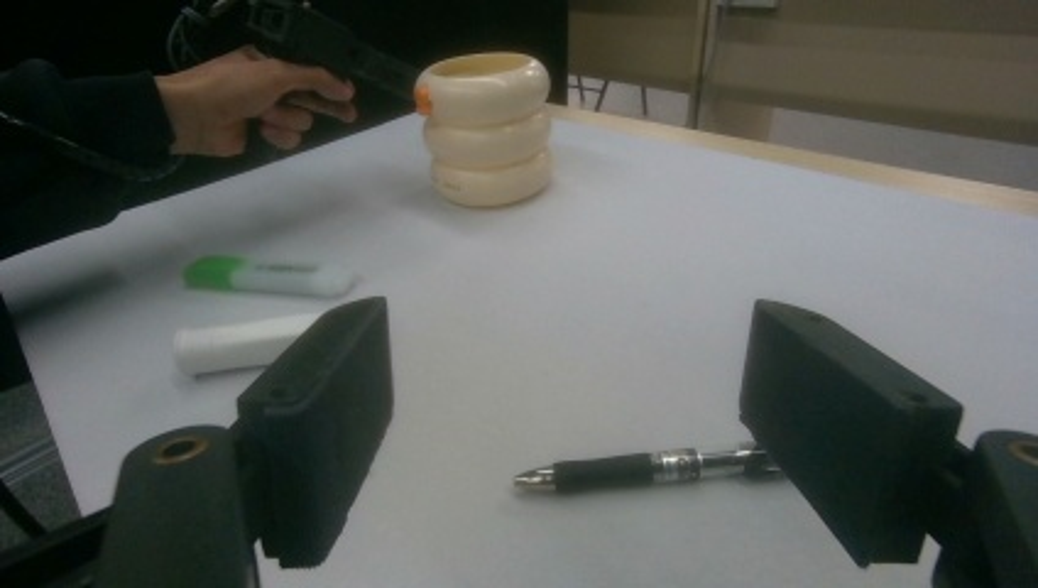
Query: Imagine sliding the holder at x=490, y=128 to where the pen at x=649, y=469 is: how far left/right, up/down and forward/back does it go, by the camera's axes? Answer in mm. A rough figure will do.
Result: 71 millimeters right, then 188 millimeters down, then 179 millimeters back
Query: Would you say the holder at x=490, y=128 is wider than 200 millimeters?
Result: no
